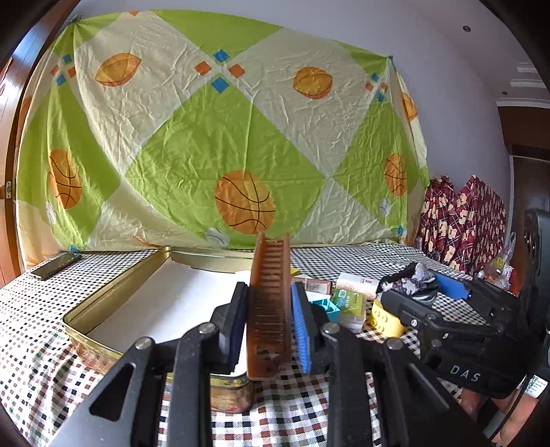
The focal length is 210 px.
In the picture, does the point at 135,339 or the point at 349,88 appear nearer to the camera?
the point at 135,339

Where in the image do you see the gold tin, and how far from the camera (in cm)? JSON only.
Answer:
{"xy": [112, 299], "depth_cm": 21.3}

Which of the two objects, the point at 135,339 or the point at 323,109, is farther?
the point at 323,109

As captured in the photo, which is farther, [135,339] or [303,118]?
[303,118]

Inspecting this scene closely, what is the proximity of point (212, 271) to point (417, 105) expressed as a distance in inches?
39.38

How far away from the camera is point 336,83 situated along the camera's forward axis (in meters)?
0.512

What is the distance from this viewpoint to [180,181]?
1.481 feet

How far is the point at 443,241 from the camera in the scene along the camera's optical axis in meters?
0.679

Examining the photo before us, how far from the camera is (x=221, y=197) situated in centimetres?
48.9

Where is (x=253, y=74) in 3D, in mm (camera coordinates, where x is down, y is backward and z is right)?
(-427, -437, -40)

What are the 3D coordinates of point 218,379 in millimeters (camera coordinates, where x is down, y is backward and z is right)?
(94, -111, -33)

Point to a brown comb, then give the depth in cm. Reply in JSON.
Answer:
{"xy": [270, 303], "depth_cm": 11.2}

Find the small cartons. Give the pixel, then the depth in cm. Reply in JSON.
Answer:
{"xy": [349, 299], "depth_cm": 27.5}

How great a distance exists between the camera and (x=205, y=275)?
1.223ft

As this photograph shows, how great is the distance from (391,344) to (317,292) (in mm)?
247

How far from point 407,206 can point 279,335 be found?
793 millimetres

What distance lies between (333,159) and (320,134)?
0.266ft

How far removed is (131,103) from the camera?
357mm

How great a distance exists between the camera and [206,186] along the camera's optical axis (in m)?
0.473

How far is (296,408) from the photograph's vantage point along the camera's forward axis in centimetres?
13.1
